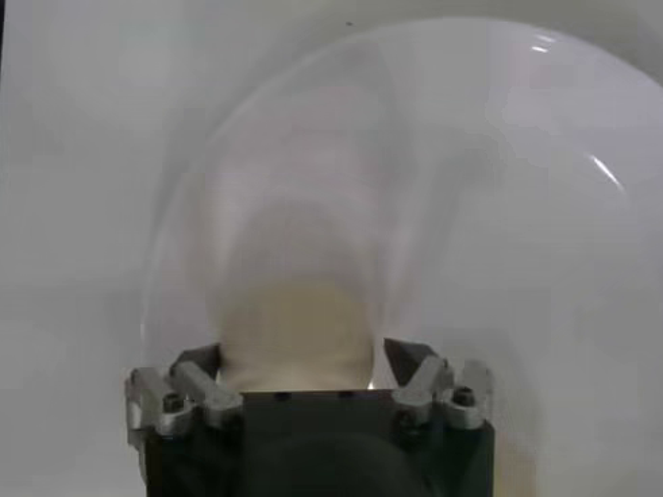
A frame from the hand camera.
camera range to the spot at <538, 363> (m):
0.248
camera range to the spot at <393, 80> (m):
0.237
camera range to the spot at <101, 201> (m):
0.243
camera range to the spot at <635, 165> (m):
0.247
camera range to the spot at <536, 393> (m):
0.248
camera range to the spot at <69, 412> (m):
0.235
the spot at <23, 296> camera range (m):
0.237
line length the spot at <23, 296> to the spot at <538, 363> (m):
0.289
